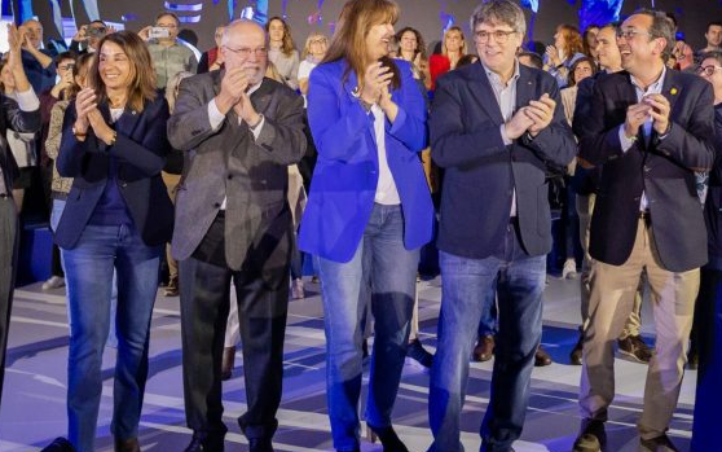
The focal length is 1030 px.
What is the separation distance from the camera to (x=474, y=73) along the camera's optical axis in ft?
11.2

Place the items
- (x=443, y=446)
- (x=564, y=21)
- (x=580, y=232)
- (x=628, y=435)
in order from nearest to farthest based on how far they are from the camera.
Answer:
(x=443, y=446) → (x=628, y=435) → (x=580, y=232) → (x=564, y=21)

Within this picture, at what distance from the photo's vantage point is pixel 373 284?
3.62 m

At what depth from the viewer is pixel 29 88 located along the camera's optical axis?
379 centimetres

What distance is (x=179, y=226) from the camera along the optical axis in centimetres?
364

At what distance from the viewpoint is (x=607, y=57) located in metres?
5.08

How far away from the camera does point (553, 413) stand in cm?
433

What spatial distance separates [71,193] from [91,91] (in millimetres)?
417

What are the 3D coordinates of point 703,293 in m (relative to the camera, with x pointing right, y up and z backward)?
(1.23, -0.24, -3.66)

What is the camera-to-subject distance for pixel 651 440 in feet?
12.3

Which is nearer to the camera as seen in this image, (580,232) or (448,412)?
(448,412)

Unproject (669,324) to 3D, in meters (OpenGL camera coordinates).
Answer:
(1.11, -0.35, -3.67)

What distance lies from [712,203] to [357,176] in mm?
1278

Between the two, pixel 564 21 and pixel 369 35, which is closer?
pixel 369 35

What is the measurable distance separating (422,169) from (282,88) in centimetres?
60

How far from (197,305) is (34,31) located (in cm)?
552

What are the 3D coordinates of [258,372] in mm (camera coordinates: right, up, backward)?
(-359, -512, -3684)

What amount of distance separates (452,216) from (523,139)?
0.35 meters

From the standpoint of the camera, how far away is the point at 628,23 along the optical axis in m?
3.54

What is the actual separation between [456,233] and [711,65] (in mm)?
1340

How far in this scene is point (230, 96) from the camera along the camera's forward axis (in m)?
3.44

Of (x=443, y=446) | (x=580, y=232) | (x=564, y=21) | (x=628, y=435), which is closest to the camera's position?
(x=443, y=446)

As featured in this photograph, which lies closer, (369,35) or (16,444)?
(369,35)
